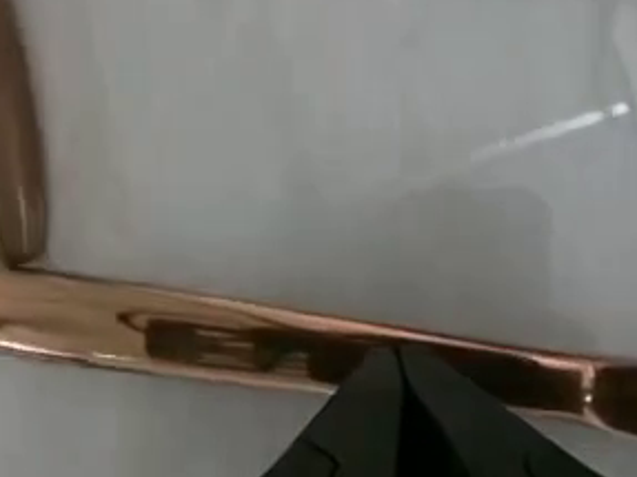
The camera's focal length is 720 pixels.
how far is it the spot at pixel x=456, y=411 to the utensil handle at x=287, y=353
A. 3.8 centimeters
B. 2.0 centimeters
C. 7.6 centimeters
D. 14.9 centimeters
A. 3.8 centimeters
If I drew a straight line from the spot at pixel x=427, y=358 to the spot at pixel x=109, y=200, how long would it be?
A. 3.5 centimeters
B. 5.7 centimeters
B. 5.7 centimeters
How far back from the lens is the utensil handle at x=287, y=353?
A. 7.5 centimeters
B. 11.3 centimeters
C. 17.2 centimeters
B. 11.3 centimeters
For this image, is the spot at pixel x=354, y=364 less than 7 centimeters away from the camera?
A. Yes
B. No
B. No
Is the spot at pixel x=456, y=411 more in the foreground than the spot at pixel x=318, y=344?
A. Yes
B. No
A. Yes
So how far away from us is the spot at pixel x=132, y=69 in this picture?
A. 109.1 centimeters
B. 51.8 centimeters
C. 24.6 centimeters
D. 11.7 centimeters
D. 11.7 centimeters
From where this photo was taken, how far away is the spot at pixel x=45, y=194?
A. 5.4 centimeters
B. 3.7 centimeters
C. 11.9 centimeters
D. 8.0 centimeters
C. 11.9 centimeters
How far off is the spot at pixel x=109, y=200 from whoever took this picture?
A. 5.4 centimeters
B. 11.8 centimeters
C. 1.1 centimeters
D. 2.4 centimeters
B. 11.8 centimeters
